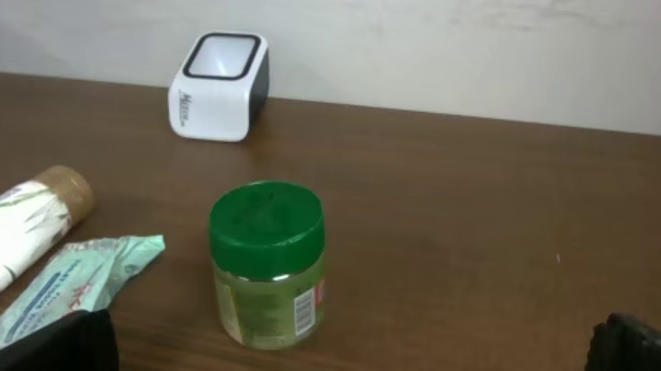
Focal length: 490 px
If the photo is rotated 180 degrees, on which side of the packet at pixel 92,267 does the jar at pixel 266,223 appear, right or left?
Left.

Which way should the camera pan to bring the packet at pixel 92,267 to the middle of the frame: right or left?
Left.

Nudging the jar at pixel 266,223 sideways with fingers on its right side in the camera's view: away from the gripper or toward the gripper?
Away from the gripper.

